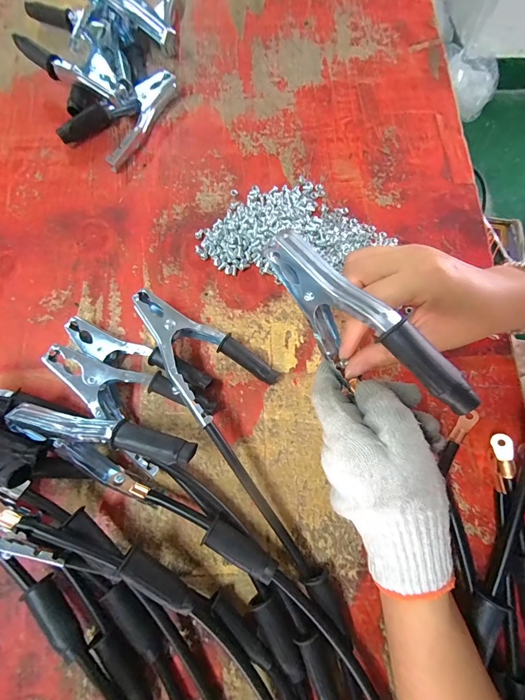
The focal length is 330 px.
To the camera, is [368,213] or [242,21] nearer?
[368,213]

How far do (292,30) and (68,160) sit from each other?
1.134 feet

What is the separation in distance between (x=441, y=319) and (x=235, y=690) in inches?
12.45

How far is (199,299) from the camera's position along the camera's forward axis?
340 millimetres

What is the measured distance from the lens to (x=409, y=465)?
19.2 cm

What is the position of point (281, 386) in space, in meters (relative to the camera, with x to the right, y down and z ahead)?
(0.018, 0.035, 0.316)

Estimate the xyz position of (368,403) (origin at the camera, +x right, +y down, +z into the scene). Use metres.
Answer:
(0.070, 0.035, 0.217)

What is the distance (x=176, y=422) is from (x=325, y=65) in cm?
48.0

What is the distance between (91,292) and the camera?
344mm

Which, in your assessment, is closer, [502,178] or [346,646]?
[346,646]

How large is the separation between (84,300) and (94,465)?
0.167m

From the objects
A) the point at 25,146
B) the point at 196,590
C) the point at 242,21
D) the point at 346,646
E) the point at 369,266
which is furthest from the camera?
the point at 242,21

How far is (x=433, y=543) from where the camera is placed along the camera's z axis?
7.48 inches

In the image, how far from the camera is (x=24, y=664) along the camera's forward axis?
0.260 metres

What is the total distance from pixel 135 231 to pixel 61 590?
0.337 m

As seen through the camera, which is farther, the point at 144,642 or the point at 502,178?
the point at 502,178

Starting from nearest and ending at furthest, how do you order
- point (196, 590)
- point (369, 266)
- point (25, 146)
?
point (369, 266) < point (196, 590) < point (25, 146)

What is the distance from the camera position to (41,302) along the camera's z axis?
0.341 meters

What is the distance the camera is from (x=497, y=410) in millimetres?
309

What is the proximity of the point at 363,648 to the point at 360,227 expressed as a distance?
38.0 cm

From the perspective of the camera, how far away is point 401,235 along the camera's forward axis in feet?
1.187

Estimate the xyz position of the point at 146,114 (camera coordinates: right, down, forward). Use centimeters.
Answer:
(-13.4, -27.1, 38.1)

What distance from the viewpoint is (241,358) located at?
30.4 cm
